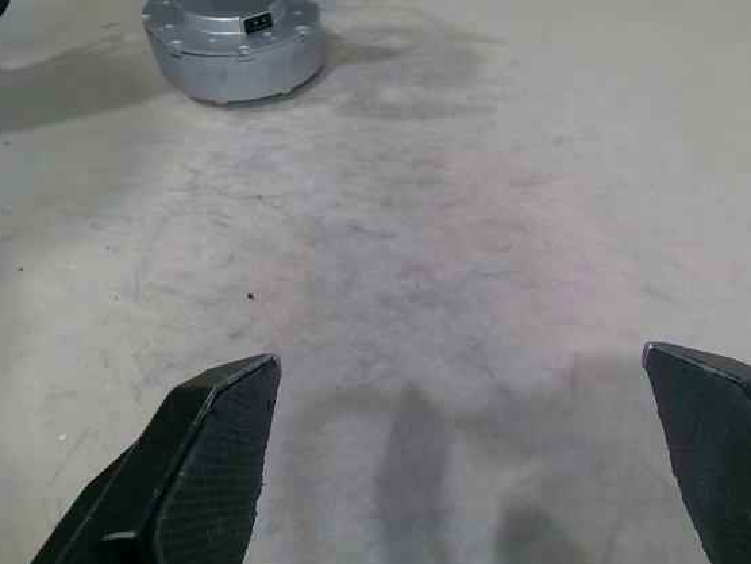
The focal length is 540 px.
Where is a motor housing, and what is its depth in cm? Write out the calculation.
Position in the image: (235, 61)
Endpoints: (153, 52), (323, 52)
Size in the image = 323 - 153 = 170 px
True size ~ 8.9 cm
Distance from the camera = focal length * true size / size in the image = 540 * 8.9 / 170 = 28.3 cm
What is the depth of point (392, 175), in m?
0.251
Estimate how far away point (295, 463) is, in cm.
16.4
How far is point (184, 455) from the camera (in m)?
0.067
